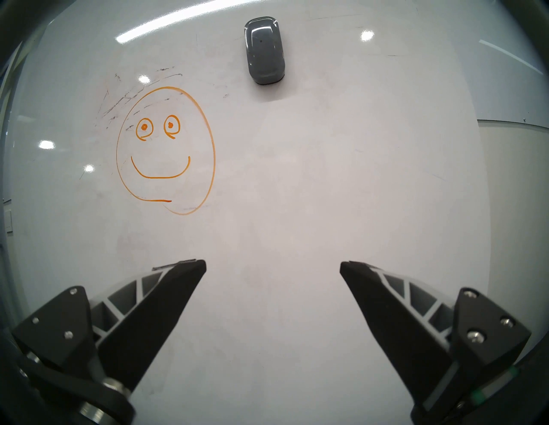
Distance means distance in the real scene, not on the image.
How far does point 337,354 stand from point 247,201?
0.307 meters

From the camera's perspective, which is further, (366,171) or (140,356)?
(366,171)

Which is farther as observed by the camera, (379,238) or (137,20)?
(137,20)

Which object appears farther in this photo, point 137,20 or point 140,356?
point 137,20

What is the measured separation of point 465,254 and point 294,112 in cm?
37.7

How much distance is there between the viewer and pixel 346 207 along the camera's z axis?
32.6 cm

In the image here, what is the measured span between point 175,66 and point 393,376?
70.7cm

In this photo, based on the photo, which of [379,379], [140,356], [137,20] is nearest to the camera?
[140,356]

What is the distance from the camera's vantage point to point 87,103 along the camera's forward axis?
0.380 m

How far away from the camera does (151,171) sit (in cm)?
36.5

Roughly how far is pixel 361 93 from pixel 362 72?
3.9cm

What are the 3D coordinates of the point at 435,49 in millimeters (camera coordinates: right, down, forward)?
(298, -289, 296)

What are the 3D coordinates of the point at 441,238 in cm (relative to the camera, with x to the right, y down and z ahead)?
(27.7, 5.0, 30.7)

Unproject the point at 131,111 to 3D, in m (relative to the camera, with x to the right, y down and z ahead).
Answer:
(-0.274, -0.189, 0.367)

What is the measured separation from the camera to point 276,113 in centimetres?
33.7

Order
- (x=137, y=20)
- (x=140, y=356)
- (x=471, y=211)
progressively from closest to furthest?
(x=140, y=356) → (x=471, y=211) → (x=137, y=20)

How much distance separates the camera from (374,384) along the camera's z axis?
32.2cm

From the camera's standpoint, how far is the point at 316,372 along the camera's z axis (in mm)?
336

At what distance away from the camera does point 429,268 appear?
12.16 inches

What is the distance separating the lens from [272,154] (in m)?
0.339

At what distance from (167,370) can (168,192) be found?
1.199 feet

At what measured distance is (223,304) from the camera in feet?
1.160

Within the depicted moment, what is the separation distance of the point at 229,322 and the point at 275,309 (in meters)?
0.087
